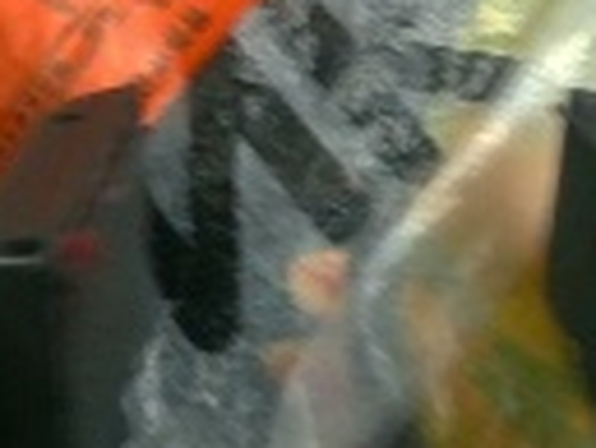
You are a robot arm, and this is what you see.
> Report the depth value at the spot at (x=427, y=182).
109 mm.
> Okay, the spot at (x=108, y=196) versus the spot at (x=187, y=173): which one's closer to the camera?
The spot at (x=108, y=196).
> The spot at (x=344, y=127) is less than 60 mm from camera, true? Yes or no?
No.
> Distance of the spot at (x=187, y=173) relative to the spot at (x=48, y=357)?
42 mm.
